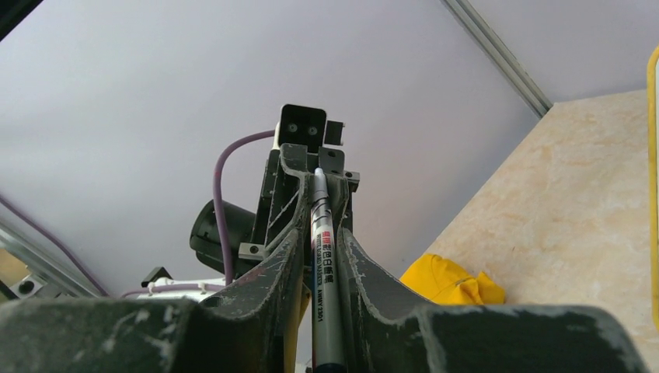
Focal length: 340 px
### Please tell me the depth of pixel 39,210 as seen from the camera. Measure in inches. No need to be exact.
Roughly 27 inches from the viewpoint.

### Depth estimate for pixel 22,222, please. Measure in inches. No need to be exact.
About 27 inches.

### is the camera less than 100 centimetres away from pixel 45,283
Yes.

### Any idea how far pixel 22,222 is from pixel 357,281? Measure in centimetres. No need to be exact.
My estimate is 87 centimetres.

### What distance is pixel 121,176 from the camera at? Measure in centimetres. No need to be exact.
It's about 70 centimetres away.

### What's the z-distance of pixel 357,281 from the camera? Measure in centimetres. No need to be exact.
It's about 9 centimetres away.

